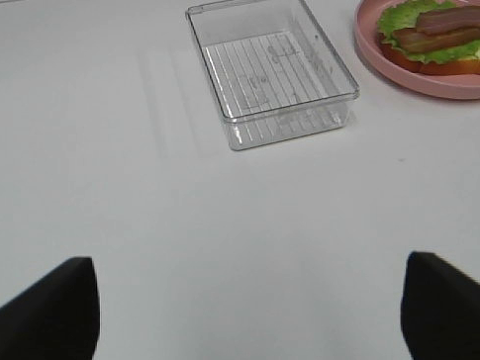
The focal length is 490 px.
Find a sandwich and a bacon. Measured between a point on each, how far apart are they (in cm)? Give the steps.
Sandwich: pixel (432, 38), depth ~ 52.7 cm
Bacon: pixel (440, 21), depth ~ 52.6 cm
Gap across the image ~ 2.0 cm
Depth gap = 52.7 - 52.6 = 0.1 cm
Straight-line distance = sqrt(gap across the image**2 + depth gap**2) = sqrt(2.0**2 + 0.1**2) = 2.0 cm
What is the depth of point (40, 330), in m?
0.090
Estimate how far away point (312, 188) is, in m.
0.443
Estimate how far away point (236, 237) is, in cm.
41.0
